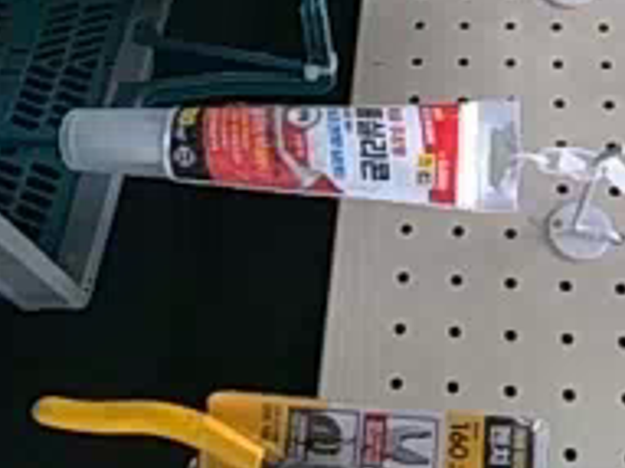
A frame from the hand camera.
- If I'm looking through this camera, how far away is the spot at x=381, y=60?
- The camera is separated from the spot at x=381, y=60 by 454 millimetres.
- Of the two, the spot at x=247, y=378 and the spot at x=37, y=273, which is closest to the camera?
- Of the two, the spot at x=247, y=378 and the spot at x=37, y=273, the one nearest the camera is the spot at x=37, y=273.
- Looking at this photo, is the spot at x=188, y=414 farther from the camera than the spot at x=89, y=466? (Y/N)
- N
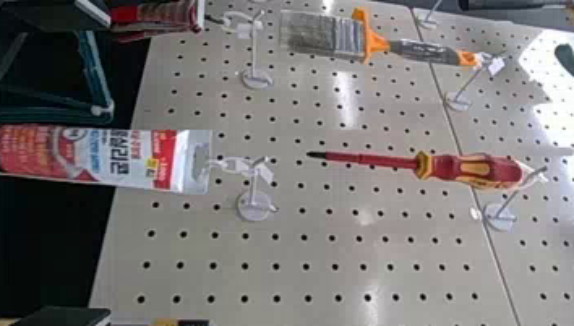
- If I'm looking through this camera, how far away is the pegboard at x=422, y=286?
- The camera is separated from the pegboard at x=422, y=286 by 350 millimetres.
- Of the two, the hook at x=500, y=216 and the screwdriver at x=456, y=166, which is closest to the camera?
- Of the two, the hook at x=500, y=216 and the screwdriver at x=456, y=166, the one nearest the camera is the screwdriver.
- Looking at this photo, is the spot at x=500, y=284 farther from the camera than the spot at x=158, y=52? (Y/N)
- N
